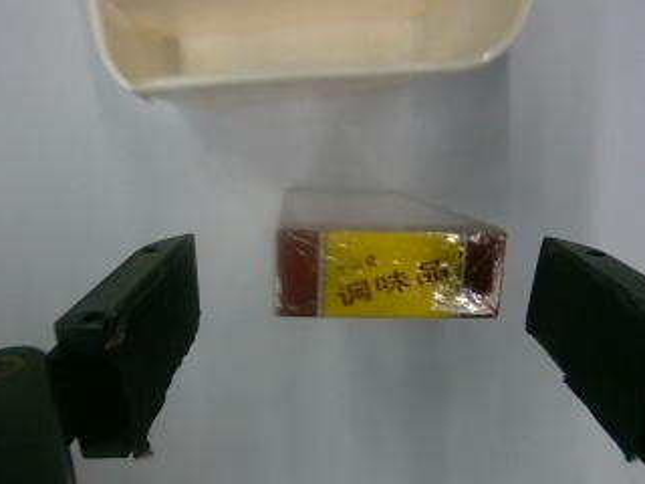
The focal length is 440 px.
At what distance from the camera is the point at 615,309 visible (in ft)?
0.24

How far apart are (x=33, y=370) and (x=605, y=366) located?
0.09 m

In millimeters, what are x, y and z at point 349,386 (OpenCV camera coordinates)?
(15, 82, 248)

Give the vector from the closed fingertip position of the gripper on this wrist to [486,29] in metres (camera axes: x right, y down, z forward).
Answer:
(0.045, -0.075, 0.029)

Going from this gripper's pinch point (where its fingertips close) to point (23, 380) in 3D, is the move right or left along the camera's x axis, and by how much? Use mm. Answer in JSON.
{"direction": "left", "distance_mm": 48}

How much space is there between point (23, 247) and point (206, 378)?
0.385 feet

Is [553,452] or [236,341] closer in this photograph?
[236,341]

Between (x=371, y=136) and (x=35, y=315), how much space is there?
0.20 meters

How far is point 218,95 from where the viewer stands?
0.22m

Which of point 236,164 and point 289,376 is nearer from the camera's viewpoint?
point 236,164

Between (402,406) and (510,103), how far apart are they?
0.578 feet

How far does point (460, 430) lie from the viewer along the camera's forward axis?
10.16 inches

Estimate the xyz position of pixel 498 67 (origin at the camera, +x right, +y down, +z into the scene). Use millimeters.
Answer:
(90, -89, 223)

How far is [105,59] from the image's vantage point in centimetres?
15.9

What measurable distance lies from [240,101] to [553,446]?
0.27m

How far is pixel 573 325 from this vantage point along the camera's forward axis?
8.5cm

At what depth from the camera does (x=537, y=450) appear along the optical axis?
264 mm

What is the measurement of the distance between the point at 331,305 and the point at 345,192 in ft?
0.41

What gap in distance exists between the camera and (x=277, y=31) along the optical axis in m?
0.21

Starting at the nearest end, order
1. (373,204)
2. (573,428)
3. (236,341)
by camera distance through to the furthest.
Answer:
(373,204)
(236,341)
(573,428)

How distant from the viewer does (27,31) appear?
20.6 cm

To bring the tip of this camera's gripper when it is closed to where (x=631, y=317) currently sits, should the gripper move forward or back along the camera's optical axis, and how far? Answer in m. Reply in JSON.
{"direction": "back", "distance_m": 0.043}

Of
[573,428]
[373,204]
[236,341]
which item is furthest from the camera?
[573,428]

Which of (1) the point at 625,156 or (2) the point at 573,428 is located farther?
(2) the point at 573,428

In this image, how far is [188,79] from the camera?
5.90 inches

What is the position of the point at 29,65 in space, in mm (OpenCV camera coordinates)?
(-141, -85, 208)

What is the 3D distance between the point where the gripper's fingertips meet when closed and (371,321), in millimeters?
137
